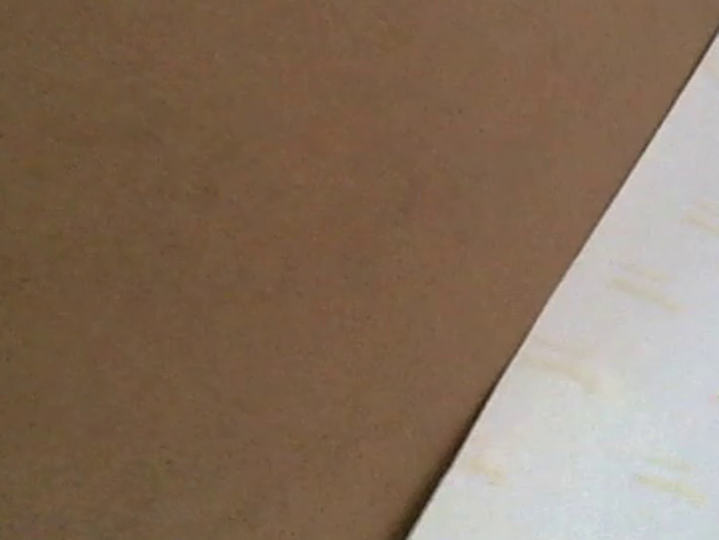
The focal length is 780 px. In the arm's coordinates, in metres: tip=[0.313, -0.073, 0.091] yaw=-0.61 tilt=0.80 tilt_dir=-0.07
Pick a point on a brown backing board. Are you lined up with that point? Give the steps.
Brown backing board: at (190, 76)
Going straight down, the gripper lands at: (86, 361)
Error right in the image ~ 0.022 m
Error up in the image ~ 0.053 m
Image right, in the arm's axes = (cos(yaw), sin(yaw)) = (cos(-0.61), sin(-0.61)) = (0.820, -0.573)
Image up, in the arm's axes = (-sin(yaw), cos(yaw)) = (0.573, 0.820)
Move = error right * image right + error up * image up = 0.022 * (0.820, -0.573) + 0.053 * (0.573, 0.820) = (0.048, 0.031) m
Target = tip + move = (0.313, -0.073) + (0.048, 0.031) = (0.361, -0.042) m
Length of the move = sqrt(0.048**2 + 0.031**2) = 0.057 m
Lined up (within 0.02 m)? 0.057 >= 0.02, so no
